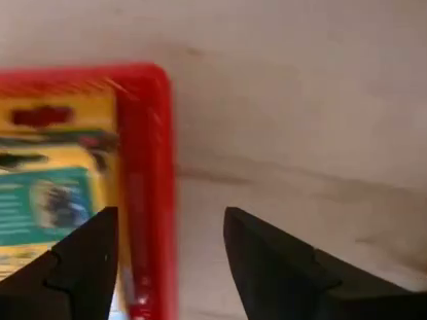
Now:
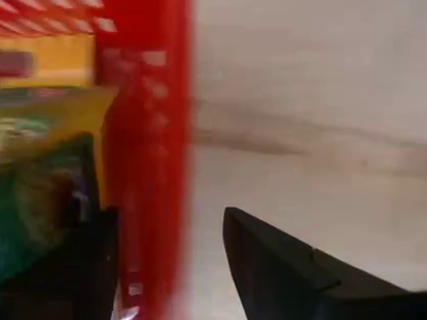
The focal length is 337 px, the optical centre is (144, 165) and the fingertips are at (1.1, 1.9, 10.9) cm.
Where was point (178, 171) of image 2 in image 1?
[167, 196]
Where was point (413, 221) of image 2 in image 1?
[337, 233]
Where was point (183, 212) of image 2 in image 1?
[172, 227]
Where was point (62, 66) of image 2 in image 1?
[92, 115]
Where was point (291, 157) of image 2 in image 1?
[245, 186]
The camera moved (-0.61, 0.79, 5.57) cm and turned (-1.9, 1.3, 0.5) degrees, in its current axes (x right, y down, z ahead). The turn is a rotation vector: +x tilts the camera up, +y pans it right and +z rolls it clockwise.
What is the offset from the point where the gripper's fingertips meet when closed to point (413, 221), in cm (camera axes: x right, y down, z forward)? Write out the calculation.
Same point in image 1: (337, 233)
Lens distortion: small
Corrected for the turn = (337, 233) rotated by (1.9, -1.3, -0.5) degrees = (326, 219)
Shift in x = 326 - 413 = -87 px
Pixels from centre = 326 - 144 = 182 px
Depth = (focal length * move right - pixels from centre * move ahead) / shift = (337 * (-0.61) - 182 * 5.57) / (-87) = (-205.57 - 1013.74) / (-87) = -1219.31 / (-87) = 14.0 cm
Right of the camera = (x - centre x) * depth / focal length = (413 - 144) * 14.0 / 337 = 11.2 cm
Down from the camera = (y - centre y) * depth / focal length = (221 - 165) * 14.0 / 337 = 2.3 cm
Offset = (right, down, depth) - fingertips = (11.2, 2.3, 14.0) - (1.1, 1.9, 10.9) = (10.1, 0.4, 3.1) cm
Between the fingers? no
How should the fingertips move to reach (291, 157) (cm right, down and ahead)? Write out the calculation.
Same point in image 1: (245, 186)
Lens distortion: small
Corrected for the turn = (245, 186) rotated by (1.9, -1.3, -0.5) degrees = (237, 174)
Shift in x = 237 - 291 = -54 px
Pixels from centre = 237 - 144 = 93 px
Depth = (focal length * move right - pixels from centre * move ahead) / shift = (337 * (-0.61) - 93 * 5.57) / (-54) = (-205.57 - 518.01) / (-54) = -723.58 / (-54) = 13.4 cm
Right of the camera = (x - centre x) * depth / focal length = (291 - 144) * 13.4 / 337 = 5.8 cm
Down from the camera = (y - centre y) * depth / focal length = (157 - 165) * 13.4 / 337 = -0.3 cm
Offset = (right, down, depth) - fingertips = (5.8, -0.3, 13.4) - (1.1, 1.9, 10.9) = (4.7, -2.2, 2.5) cm
Between the fingers? no
